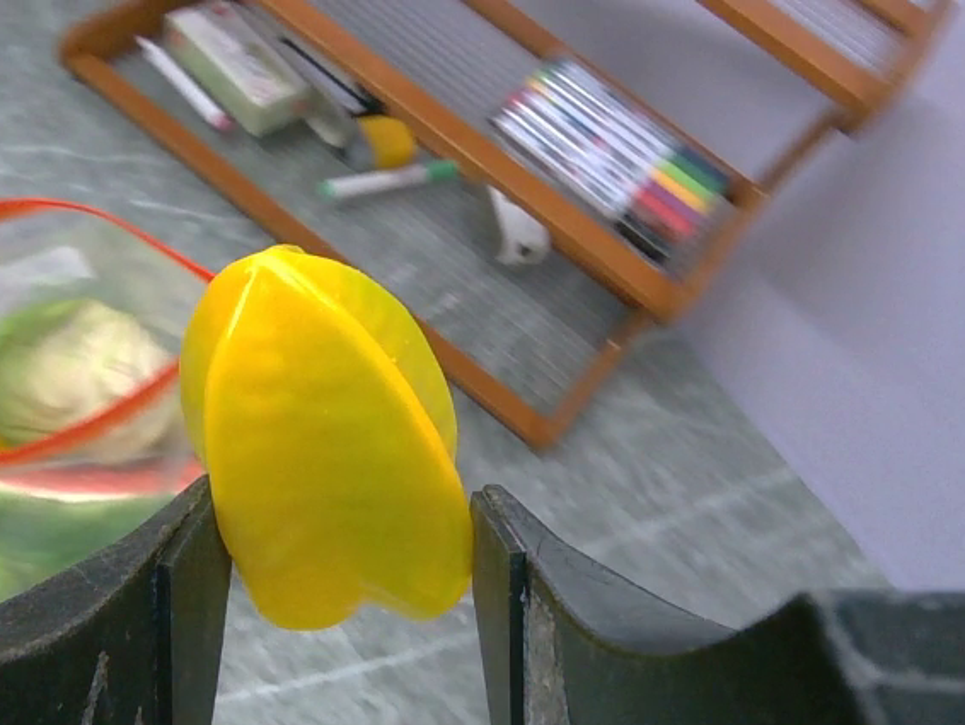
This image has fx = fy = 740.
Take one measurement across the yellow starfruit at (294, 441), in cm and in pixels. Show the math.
True span ≈ 4.8 cm
Opposite edges: (200, 456), (455, 416)
Span in the image = √((455 - 200)² + (456 - 416)²) = 258 px
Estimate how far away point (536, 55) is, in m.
0.508
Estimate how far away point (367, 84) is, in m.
0.461
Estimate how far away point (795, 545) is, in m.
0.580
